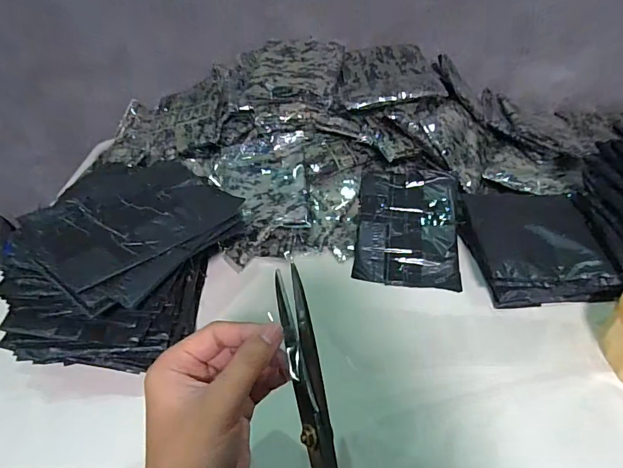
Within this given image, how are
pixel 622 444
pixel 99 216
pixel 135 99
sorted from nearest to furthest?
pixel 622 444 → pixel 99 216 → pixel 135 99

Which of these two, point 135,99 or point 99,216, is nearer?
point 99,216

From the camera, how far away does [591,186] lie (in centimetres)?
50.6

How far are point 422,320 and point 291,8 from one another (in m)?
0.511

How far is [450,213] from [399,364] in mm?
222

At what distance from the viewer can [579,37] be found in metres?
0.672

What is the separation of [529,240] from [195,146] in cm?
48.0

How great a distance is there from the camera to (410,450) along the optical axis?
37.7 cm

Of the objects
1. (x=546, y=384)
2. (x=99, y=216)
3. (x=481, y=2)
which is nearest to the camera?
(x=546, y=384)

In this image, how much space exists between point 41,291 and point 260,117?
13.70 inches

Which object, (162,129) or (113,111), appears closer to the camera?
(162,129)

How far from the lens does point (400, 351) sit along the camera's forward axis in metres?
0.449

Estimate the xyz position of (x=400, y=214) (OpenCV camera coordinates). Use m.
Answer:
(0.120, -0.026, 0.557)

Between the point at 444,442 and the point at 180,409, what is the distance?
25.8cm

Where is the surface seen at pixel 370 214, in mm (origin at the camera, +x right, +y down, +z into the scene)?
(80, -26, 559)

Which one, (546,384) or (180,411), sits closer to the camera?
(180,411)

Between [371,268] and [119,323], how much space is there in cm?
29.3

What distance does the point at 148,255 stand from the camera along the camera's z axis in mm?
422

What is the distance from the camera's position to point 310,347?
271 mm

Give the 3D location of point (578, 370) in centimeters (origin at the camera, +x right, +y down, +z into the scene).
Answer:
(26.7, 13.6, 41.4)

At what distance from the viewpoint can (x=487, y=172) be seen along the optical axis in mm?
595

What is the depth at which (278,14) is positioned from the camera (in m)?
0.651

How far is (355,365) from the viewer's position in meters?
0.436
